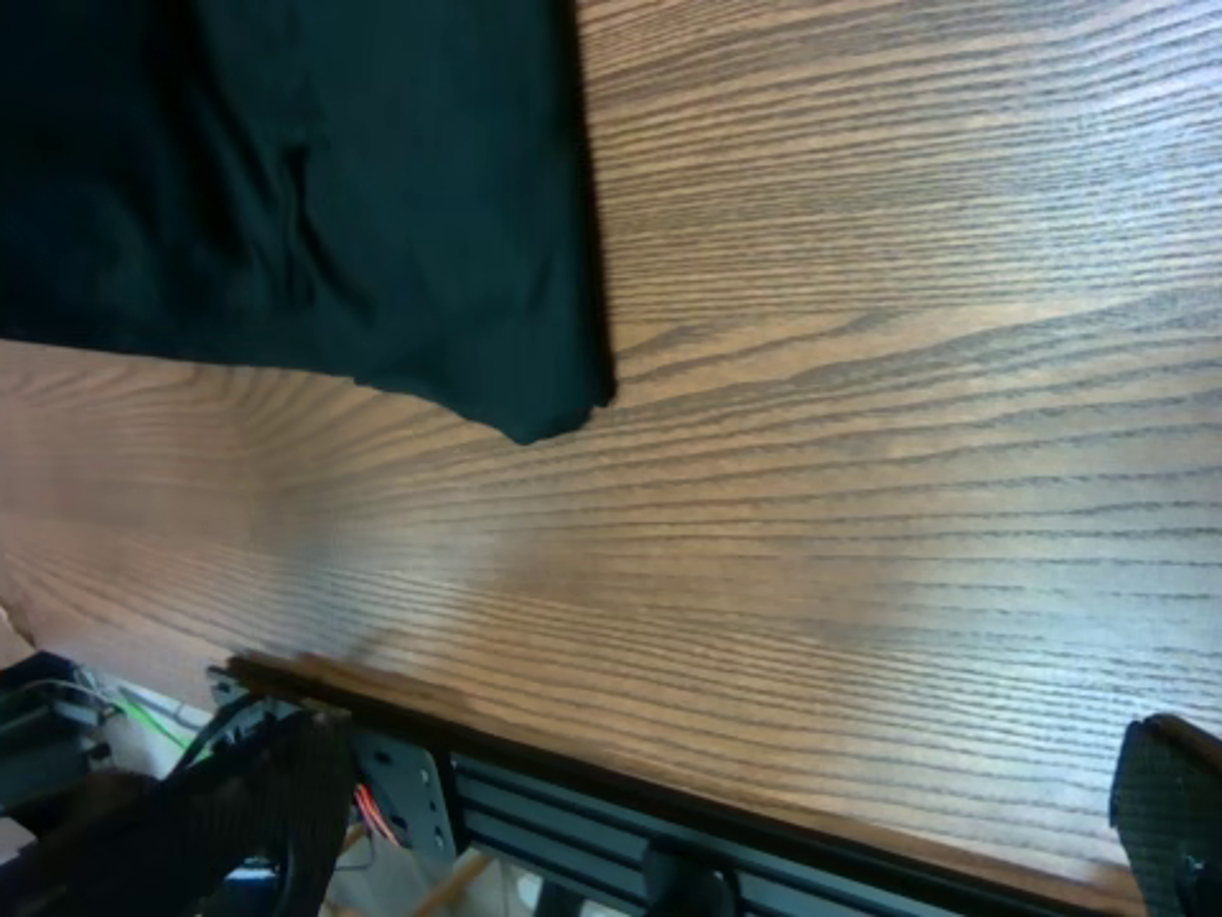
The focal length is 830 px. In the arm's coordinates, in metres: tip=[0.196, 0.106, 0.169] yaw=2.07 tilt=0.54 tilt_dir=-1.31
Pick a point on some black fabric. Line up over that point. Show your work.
Black fabric: at (260, 182)
Spot straight below the gripper: (1040, 414)
Error right in the picture ~ -0.360 m
Error up in the picture ~ 0.067 m
Picture right, in the arm's axes = (cos(yaw), sin(yaw)) = (cos(2.07), sin(2.07)) = (-0.479, 0.878)
Picture up, in the arm's axes = (-sin(yaw), cos(yaw)) = (-0.878, -0.479)
Move = error right * picture right + error up * picture up = -0.360 * (-0.479, 0.878) + 0.067 * (-0.878, -0.479) = (0.114, -0.348) m
Goal = tip + move = (0.196, 0.106) + (0.114, -0.348) = (0.310, -0.242) m
Distance to move = sqrt(0.114**2 + (-0.348)**2) = 0.366 m
Lined up to begin with (within 0.02 m)? 0.366 >= 0.02, so no
